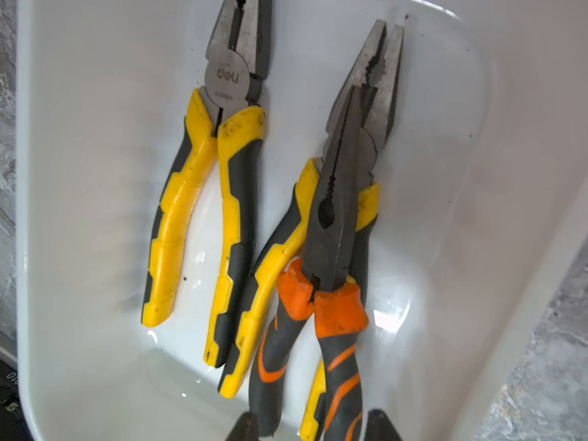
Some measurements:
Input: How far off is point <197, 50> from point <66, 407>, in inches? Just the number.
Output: 6.0
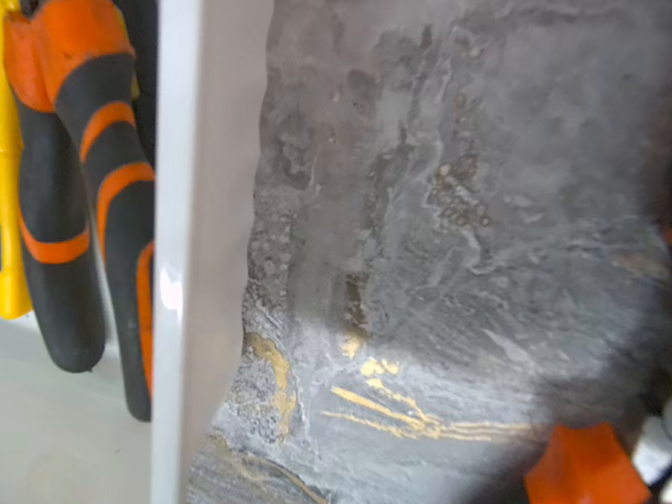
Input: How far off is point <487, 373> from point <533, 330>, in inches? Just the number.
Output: 0.6
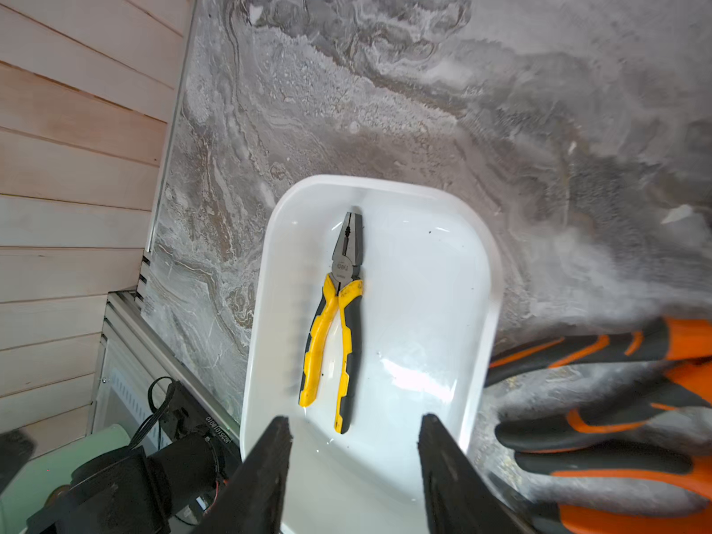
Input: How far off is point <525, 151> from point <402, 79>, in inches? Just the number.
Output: 4.3
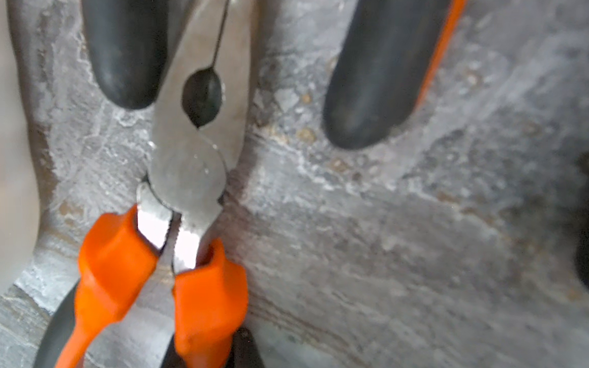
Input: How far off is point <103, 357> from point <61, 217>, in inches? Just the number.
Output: 2.0
